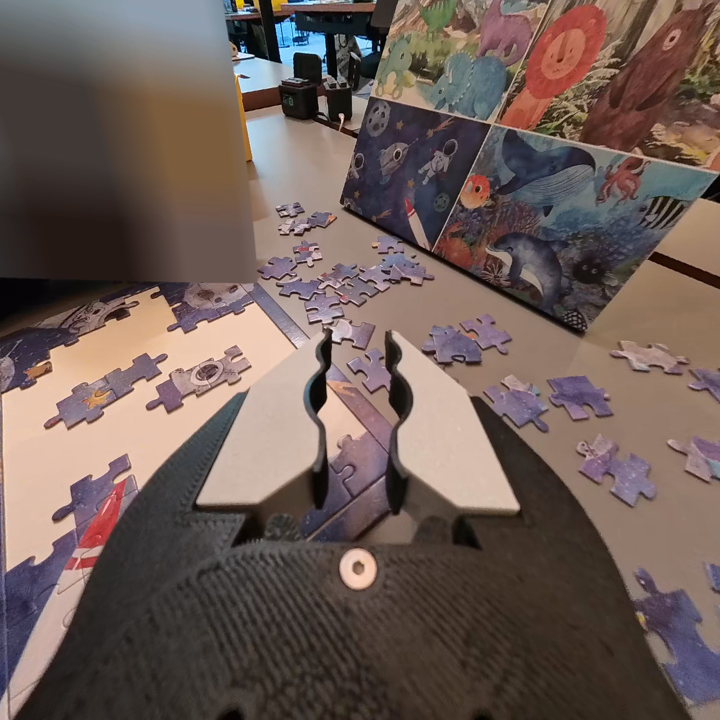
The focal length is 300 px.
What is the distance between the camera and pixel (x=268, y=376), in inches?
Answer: 4.0 inches
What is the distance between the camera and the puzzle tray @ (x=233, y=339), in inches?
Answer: 9.7 inches
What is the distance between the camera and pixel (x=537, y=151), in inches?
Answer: 9.2 inches
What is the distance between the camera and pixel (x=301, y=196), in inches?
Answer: 16.0 inches
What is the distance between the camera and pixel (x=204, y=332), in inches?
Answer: 9.9 inches
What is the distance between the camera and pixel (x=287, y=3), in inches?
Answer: 90.3 inches
